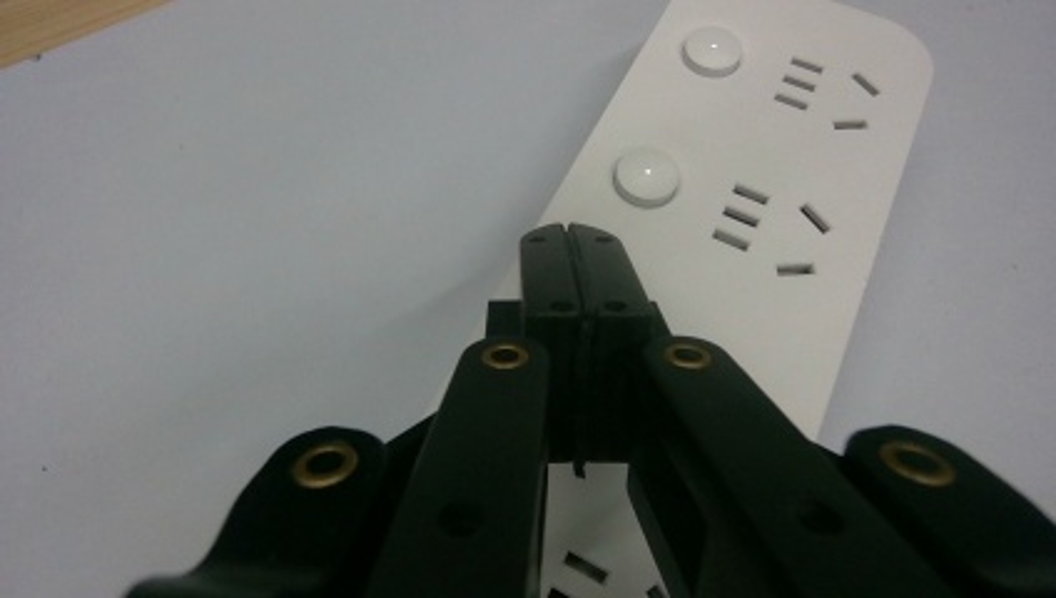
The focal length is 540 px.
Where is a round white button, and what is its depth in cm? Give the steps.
Pixel: (646, 178)
Edges: (613, 176), (678, 176)
Size in the image = 678 - 613 = 65 px
Real size ≈ 1.5 cm
Distance from the camera = focal length · real size / size in the image = 540 · 1.5 / 65 = 12.5 cm
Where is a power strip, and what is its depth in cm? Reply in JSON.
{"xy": [735, 173], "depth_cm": 12.4}
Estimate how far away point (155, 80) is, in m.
0.18
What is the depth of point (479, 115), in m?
0.17
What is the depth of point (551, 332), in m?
0.08
